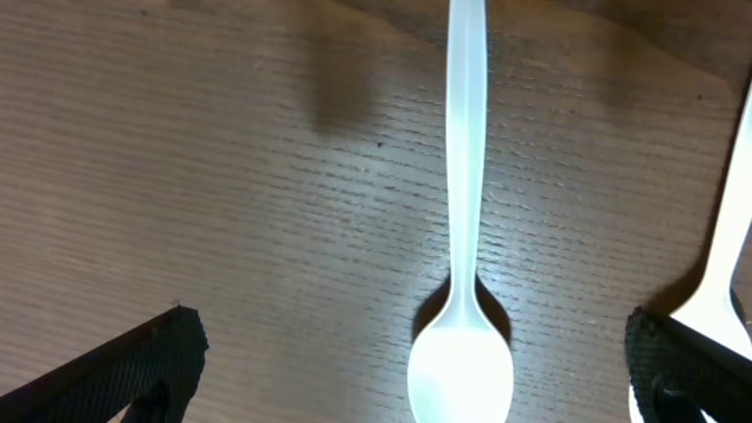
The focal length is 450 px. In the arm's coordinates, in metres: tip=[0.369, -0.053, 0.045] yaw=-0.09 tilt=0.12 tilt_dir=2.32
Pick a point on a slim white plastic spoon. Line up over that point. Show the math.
Slim white plastic spoon: pixel (463, 201)
Where the gripper would land: (421, 213)
Offset right in the picture: about 0.013 m
Offset up in the picture: about 0.006 m
Picture right, in the arm's axes = (cos(yaw), sin(yaw)) = (cos(-0.09), sin(-0.09)) = (0.996, -0.090)
Picture up, in the arm's axes = (-sin(yaw), cos(yaw)) = (0.090, 0.996)
Move = offset right * picture right + offset up * picture up = 0.013 * (0.996, -0.090) + 0.006 * (0.090, 0.996) = (0.013, 0.005) m
Target = tip + move = (0.369, -0.053) + (0.013, 0.005) = (0.382, -0.048) m
Length of the move = sqrt(0.013^2 + 0.005^2) = 0.014 m
Lined up before the move (within 0.02 m)? 0.014 < 0.02, so yes
